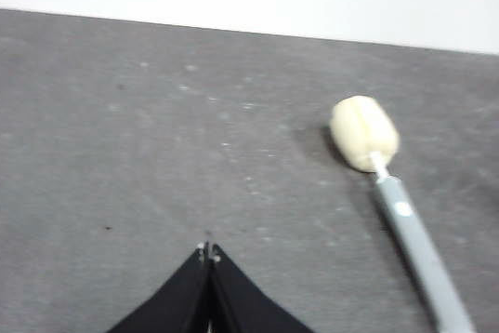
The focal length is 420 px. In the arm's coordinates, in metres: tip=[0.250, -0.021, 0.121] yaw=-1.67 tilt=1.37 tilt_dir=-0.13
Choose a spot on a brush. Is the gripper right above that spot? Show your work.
Brush: pixel (406, 229)
Going straight down, the gripper lands: below the picture
Error right in the picture: about 0.166 m
Error up in the picture: about 0.153 m
Picture right, in the arm's axes = (cos(yaw), sin(yaw)) = (cos(-1.67), sin(-1.67)) = (-0.099, -0.995)
Picture up, in the arm's axes = (-sin(yaw), cos(yaw)) = (0.995, -0.099)
Move = error right * picture right + error up * picture up = 0.166 * (-0.099, -0.995) + 0.153 * (0.995, -0.099) = (0.136, -0.180) m
Target = tip + move = (0.250, -0.021) + (0.136, -0.180) = (0.386, -0.201) m
Length of the move = sqrt(0.136^2 + (-0.180)^2) = 0.226 m
Lined up (within 0.02 m)? 0.226 >= 0.02, so no
